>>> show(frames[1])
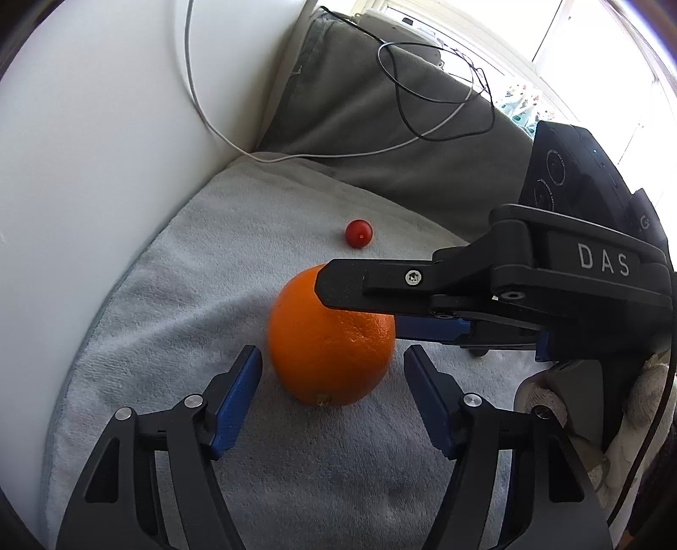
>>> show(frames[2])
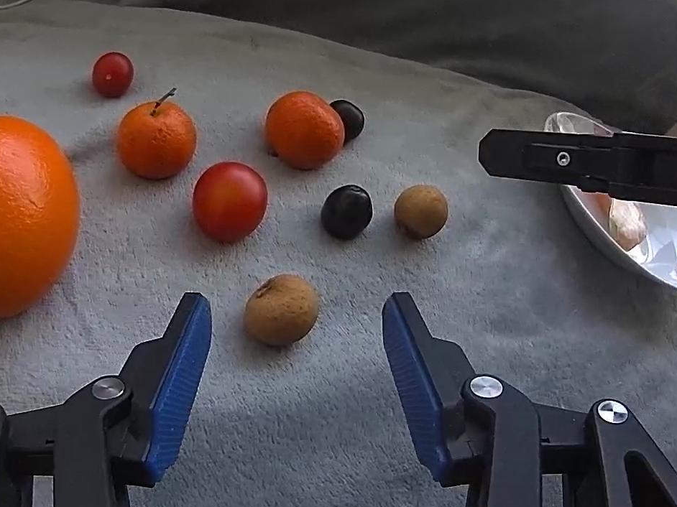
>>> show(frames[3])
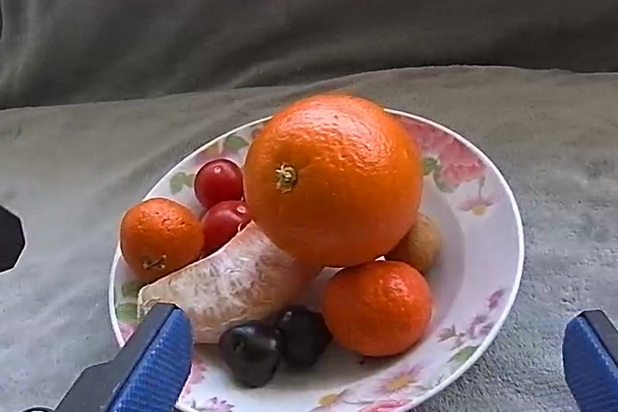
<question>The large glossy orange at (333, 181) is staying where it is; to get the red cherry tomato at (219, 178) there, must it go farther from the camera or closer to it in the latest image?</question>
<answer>closer</answer>
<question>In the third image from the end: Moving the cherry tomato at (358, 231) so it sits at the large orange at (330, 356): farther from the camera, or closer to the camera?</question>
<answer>closer</answer>
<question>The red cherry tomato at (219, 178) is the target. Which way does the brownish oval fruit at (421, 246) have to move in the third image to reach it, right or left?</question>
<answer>left</answer>
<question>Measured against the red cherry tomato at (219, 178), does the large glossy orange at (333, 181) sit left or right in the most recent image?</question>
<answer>right</answer>
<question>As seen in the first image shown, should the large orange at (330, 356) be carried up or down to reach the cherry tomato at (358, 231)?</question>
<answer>up</answer>
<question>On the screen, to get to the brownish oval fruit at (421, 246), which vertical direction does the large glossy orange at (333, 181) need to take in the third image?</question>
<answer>down</answer>
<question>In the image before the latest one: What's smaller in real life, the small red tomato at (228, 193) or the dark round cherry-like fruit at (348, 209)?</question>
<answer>dark round cherry-like fruit</answer>
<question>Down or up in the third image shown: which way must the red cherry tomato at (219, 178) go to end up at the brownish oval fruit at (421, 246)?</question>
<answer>down</answer>
